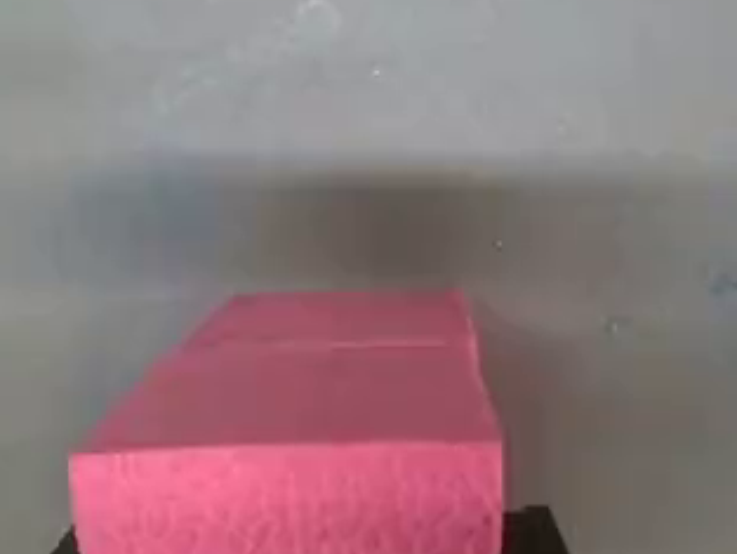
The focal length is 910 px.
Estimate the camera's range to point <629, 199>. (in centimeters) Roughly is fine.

24 cm, roughly.

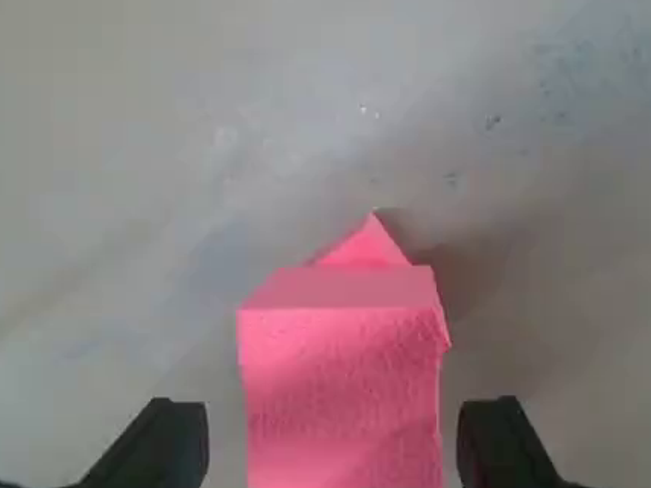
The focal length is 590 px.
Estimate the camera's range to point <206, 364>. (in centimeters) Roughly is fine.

31 cm, roughly.

